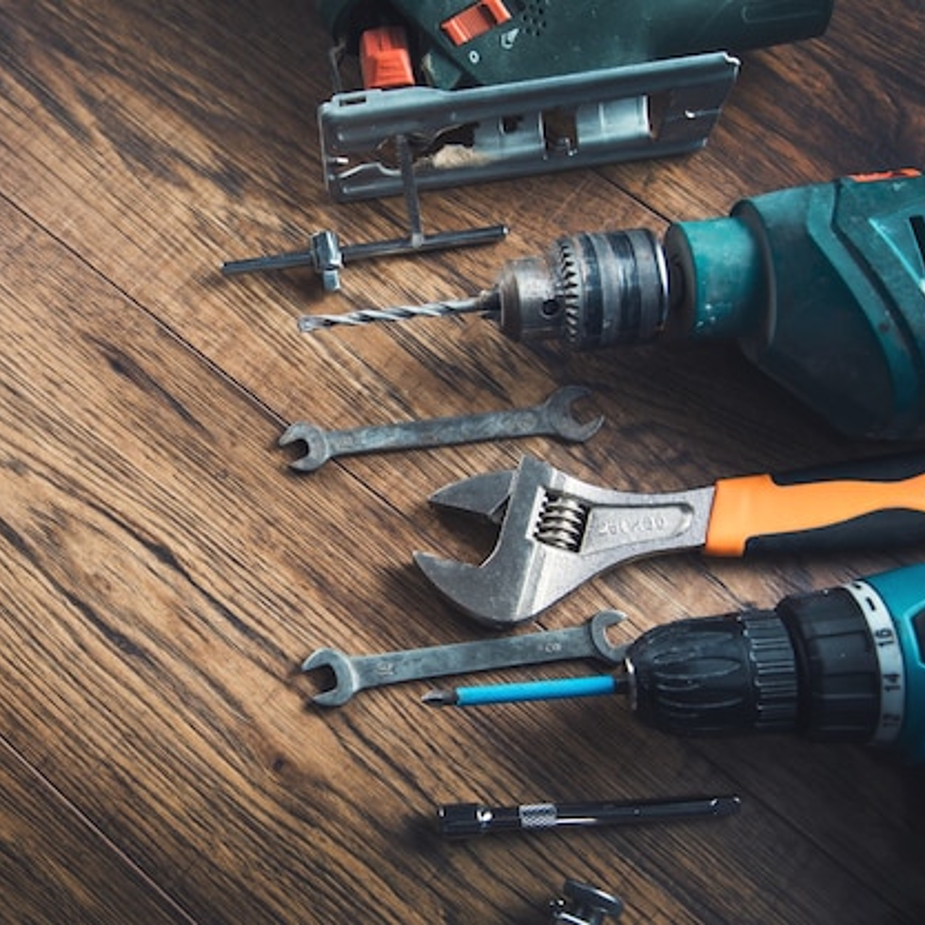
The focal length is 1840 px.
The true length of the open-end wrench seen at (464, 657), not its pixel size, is 11.3cm.
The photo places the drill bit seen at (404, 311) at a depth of 66.5cm.
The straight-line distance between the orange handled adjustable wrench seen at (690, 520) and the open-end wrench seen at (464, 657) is 9.2cm.
